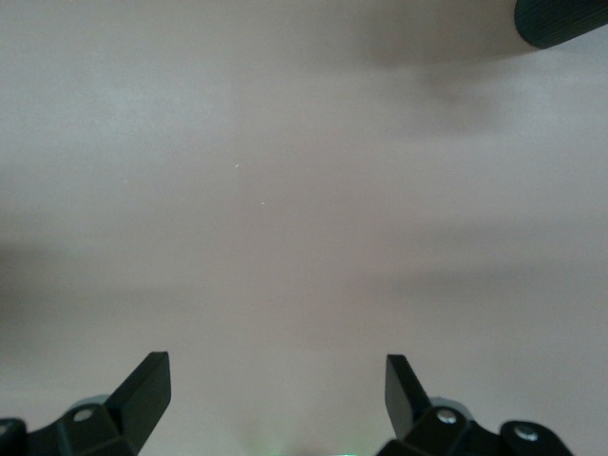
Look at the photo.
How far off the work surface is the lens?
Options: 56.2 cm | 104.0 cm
56.2 cm
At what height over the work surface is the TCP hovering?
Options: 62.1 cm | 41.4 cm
41.4 cm
